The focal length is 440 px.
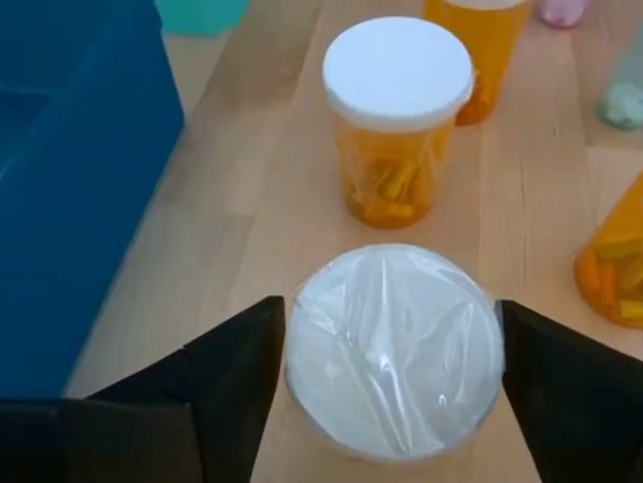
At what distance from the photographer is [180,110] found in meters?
0.212

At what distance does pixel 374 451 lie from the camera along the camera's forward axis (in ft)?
0.279

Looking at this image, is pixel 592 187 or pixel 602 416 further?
pixel 592 187

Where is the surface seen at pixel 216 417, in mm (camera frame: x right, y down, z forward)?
(-17, 28, 69)

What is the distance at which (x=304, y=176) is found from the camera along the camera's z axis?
0.647 ft

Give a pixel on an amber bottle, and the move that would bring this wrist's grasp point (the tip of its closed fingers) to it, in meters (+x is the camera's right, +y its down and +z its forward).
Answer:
[395,352], offset (-0.002, 0.003, -0.018)

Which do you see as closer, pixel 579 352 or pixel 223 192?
pixel 579 352

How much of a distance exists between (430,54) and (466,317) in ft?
0.287

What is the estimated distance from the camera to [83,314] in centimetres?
16.1

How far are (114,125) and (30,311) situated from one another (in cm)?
6.9

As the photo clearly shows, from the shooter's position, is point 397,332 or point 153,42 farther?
point 153,42

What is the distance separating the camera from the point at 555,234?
171 mm

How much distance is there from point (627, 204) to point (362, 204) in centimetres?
9.0

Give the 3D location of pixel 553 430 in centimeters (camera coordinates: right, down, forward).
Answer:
(4.2, 3.4, 7.5)

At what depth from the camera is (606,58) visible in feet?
0.718

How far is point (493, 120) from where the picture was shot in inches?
8.05

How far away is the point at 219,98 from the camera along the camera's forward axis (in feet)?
0.749

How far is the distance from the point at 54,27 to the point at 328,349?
0.201m
